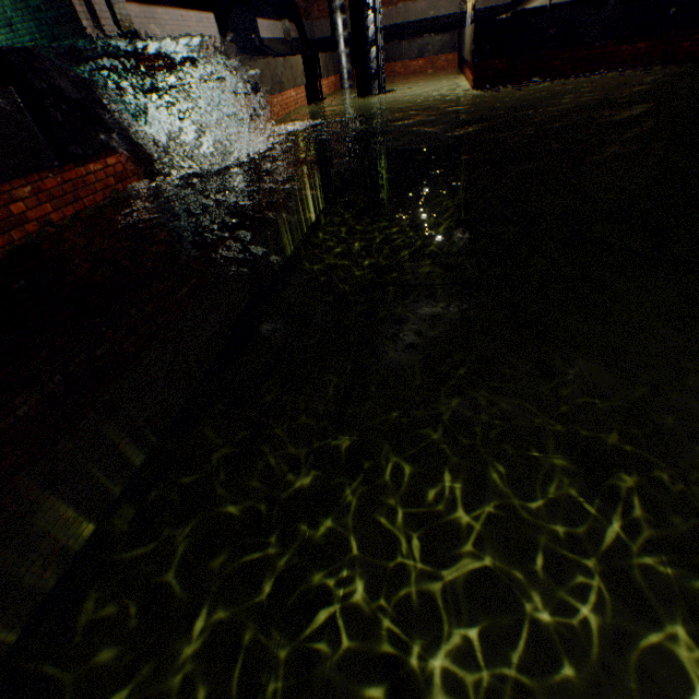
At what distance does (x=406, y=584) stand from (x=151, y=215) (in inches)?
241

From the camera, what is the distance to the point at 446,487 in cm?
521

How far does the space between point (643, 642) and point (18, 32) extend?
1433cm

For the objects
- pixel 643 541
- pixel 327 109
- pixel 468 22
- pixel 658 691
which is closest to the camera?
pixel 658 691

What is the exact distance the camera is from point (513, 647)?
3844 mm

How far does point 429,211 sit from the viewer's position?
12.5m

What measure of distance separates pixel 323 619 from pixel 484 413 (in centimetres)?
396

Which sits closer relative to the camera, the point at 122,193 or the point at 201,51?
the point at 122,193

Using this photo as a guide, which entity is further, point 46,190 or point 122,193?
point 122,193

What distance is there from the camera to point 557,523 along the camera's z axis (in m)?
4.70

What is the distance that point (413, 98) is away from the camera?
16.8 meters

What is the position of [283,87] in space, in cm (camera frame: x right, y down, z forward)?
(-171, -678, 905)

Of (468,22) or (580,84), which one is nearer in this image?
(580,84)

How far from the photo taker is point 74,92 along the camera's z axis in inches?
152

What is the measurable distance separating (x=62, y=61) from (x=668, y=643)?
1356cm

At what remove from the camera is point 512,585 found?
4.27 m

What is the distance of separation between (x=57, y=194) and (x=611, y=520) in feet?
25.5

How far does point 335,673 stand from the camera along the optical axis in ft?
12.5

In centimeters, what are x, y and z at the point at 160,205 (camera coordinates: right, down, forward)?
(-283, -214, 521)

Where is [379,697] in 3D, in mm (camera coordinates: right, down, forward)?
(315, 3651, 3668)

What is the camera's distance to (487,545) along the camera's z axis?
4.63m

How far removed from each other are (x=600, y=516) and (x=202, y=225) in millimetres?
7782

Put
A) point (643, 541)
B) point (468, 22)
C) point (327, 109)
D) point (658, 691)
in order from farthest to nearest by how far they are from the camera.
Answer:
1. point (327, 109)
2. point (468, 22)
3. point (643, 541)
4. point (658, 691)
